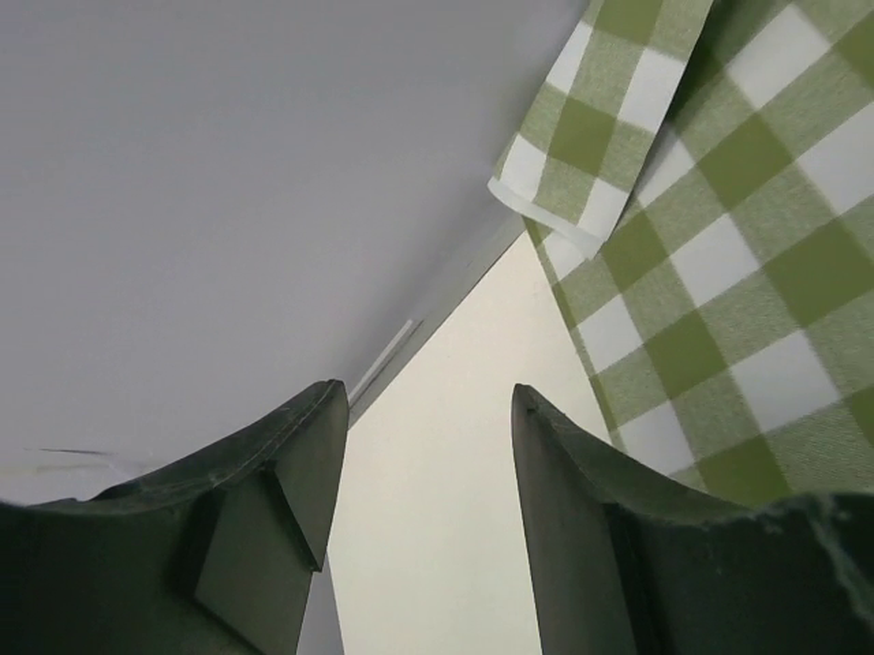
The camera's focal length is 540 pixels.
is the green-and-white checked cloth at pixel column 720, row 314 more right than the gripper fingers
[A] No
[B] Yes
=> [B]
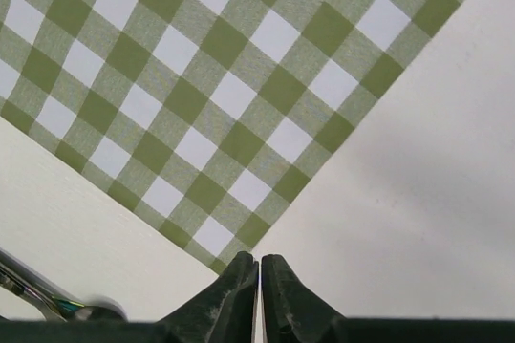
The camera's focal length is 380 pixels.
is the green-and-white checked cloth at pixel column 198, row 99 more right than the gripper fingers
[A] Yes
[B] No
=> [B]
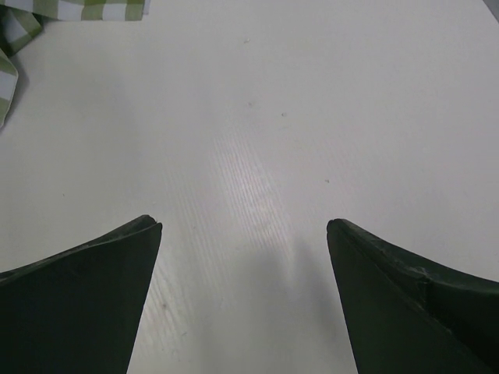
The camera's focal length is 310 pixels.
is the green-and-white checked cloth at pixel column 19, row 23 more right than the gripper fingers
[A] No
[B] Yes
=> [A]
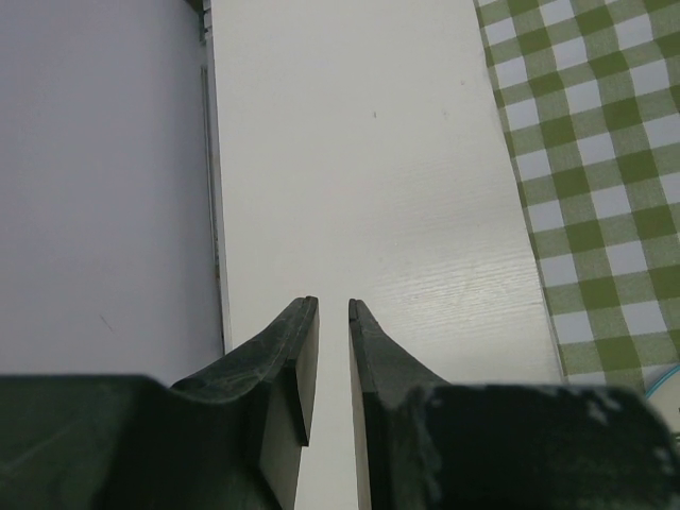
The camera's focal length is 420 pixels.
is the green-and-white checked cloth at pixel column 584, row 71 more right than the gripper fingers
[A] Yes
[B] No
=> [A]
